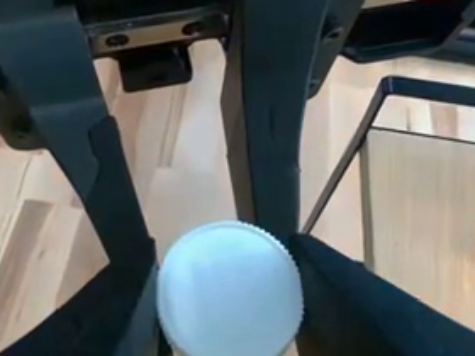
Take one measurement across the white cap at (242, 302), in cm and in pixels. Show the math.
True span ~ 2.4 cm
Edges: (159, 325), (300, 287)
Span in the image = sqrt((300 - 159)**2 + (325 - 287)**2) = 146 px
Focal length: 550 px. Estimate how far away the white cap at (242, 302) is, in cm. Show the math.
Distance from the camera = focal length * true span / span in the image = 550 * 2.4 / 146 = 9.0 cm
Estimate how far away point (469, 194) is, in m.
0.249
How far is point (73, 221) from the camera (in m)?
0.394
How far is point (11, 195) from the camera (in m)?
0.403
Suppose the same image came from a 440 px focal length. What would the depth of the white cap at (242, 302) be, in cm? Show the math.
Distance from the camera = focal length * true span / span in the image = 440 * 2.4 / 146 = 7.2 cm
